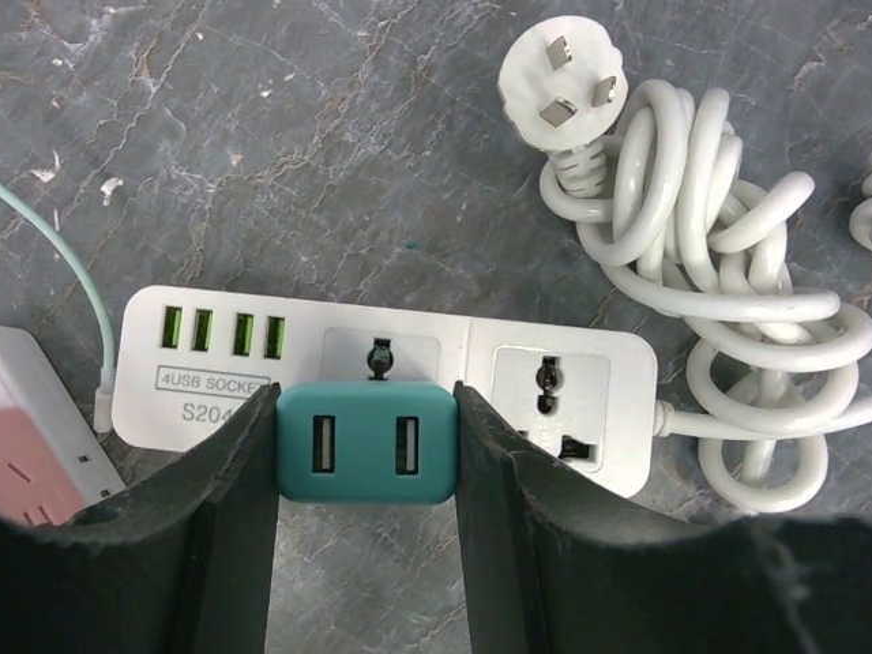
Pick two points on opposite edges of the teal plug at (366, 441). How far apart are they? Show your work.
True size: about 2.6 cm
Endpoints: (366, 382), (366, 503)
Size in the image = 503 - 382 = 121 px
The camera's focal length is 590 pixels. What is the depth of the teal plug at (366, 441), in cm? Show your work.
Distance from the camera = focal length * true size / size in the image = 590 * 2.6 / 121 = 12.7 cm
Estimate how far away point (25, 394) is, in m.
0.178
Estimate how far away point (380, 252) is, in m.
0.206
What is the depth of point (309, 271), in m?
0.206
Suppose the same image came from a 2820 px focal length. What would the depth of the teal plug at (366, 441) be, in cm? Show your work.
Distance from the camera = focal length * true size / size in the image = 2820 * 2.6 / 121 = 60.6 cm
